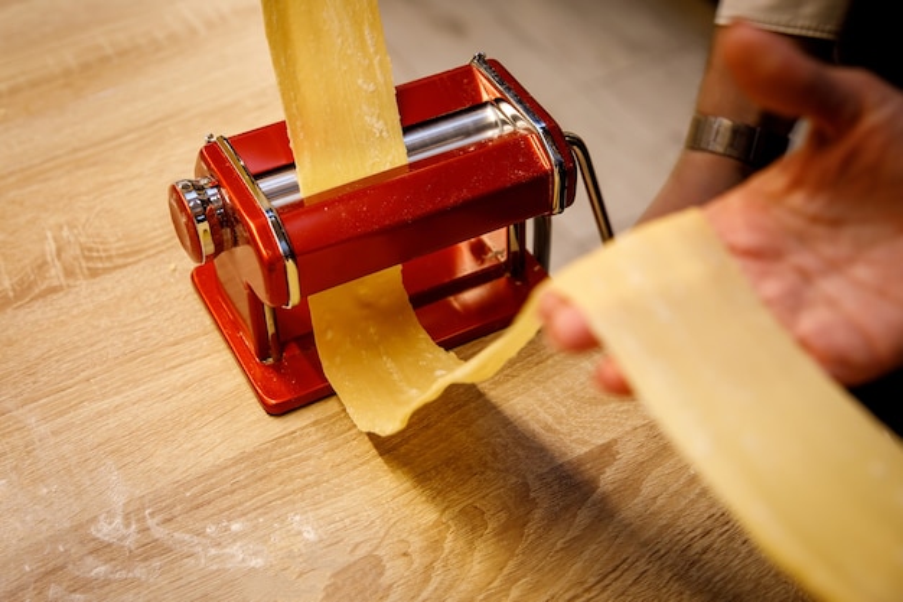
Tell me the distance from the viewpoint to the red pasta machine. (in m)
0.799 m.

Under 0.35 m from the camera, the wristwatch? Yes or no?
No.

How much more depth does pixel (9, 501) have than pixel (867, 477)? (in m)
0.150 m.

How far apart are the red pasta machine at (381, 224) and the wristwatch at (736, 140) in real space, point to point? (in m)
0.219 m.

Estimate the distance from the camera to pixel (616, 448). (in m)
0.835 m.

Are the camera and pixel (336, 149) less than 0.4 m apart? Yes or no?
No.

How much distance lies between pixel (867, 477) and pixel (336, 149), point to point? (in m)
0.356 m.

Let me check the distance from pixel (616, 448) to pixel (9, 501). (in m)
0.331 m.

